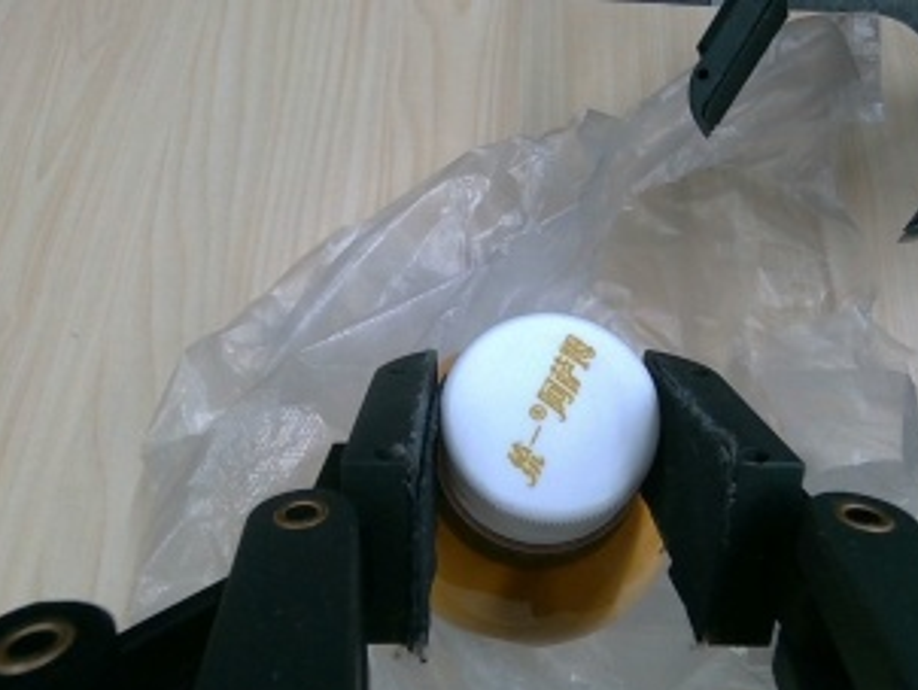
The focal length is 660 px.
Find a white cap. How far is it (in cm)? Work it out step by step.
Pixel: (533, 484)
Endpoints: (445, 431), (658, 431)
Span in the image = 658 - 445 = 213 px
Actual span ≈ 2.9 cm
Depth = focal length × actual span / span in the image = 660 × 2.9 / 213 = 9.0 cm
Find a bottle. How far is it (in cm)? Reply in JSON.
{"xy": [551, 557], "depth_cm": 9.4}
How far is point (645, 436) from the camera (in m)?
0.090
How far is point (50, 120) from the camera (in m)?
0.314
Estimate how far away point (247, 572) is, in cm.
6.0
